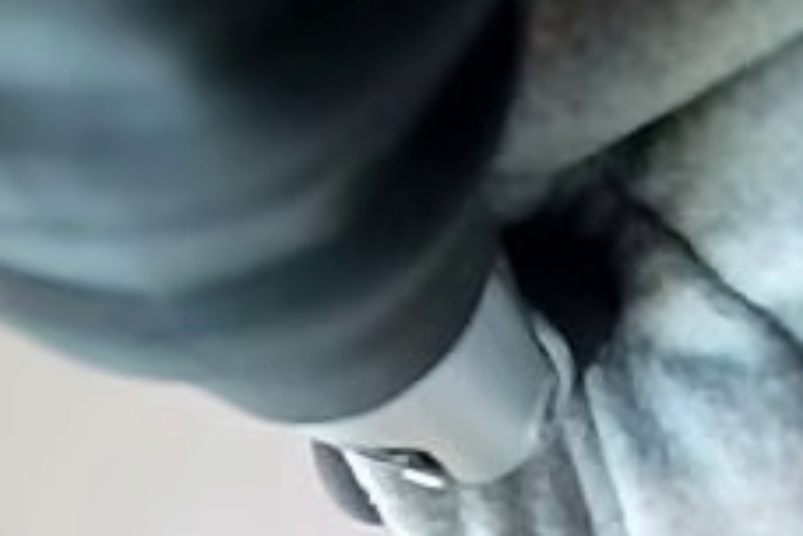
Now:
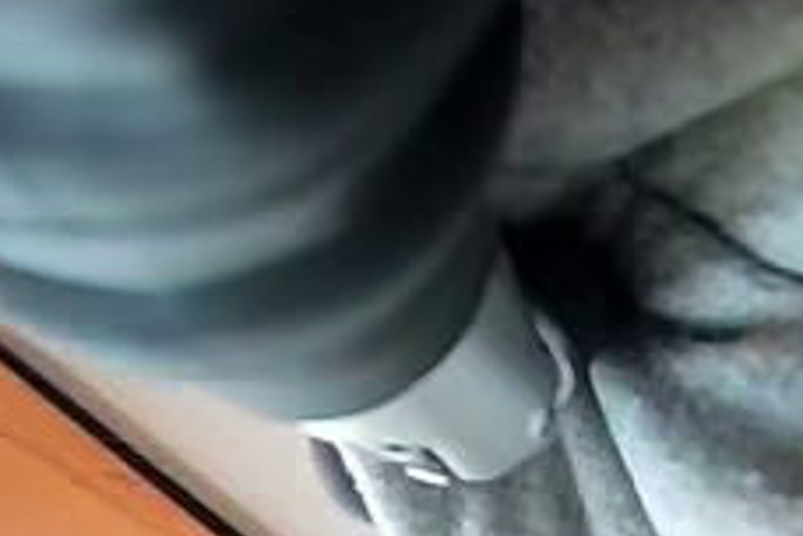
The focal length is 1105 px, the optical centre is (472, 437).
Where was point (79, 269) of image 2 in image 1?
on the gripper
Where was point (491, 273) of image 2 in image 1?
on the gripper
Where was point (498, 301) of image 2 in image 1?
on the gripper
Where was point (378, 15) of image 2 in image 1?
on the gripper
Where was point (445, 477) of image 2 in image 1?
on the gripper
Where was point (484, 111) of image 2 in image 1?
on the gripper
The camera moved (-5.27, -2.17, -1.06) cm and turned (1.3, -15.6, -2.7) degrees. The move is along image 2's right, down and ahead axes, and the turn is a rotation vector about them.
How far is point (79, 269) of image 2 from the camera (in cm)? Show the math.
Match in image 1: it moves with the camera, so can't triangulate
Depth by eye ≈ 7.0 cm
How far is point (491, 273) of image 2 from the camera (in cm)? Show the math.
Match in image 1: it moves with the camera, so can't triangulate
Depth by eye ≈ 9.2 cm
